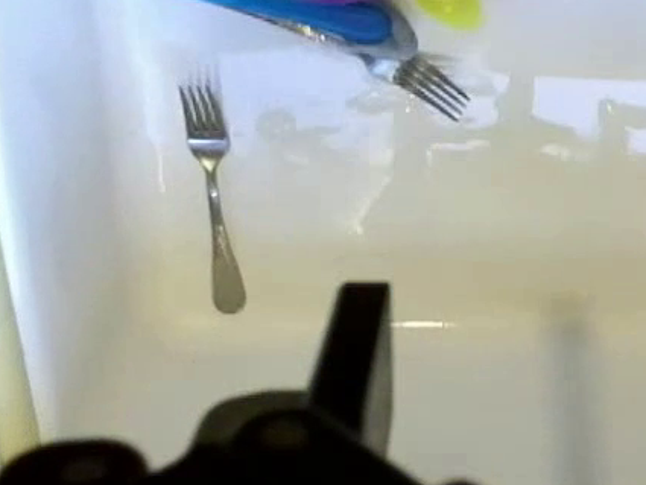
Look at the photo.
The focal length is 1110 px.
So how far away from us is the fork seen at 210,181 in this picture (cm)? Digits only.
81.3
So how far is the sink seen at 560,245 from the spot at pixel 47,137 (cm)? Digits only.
38.3
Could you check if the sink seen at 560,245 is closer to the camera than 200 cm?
yes
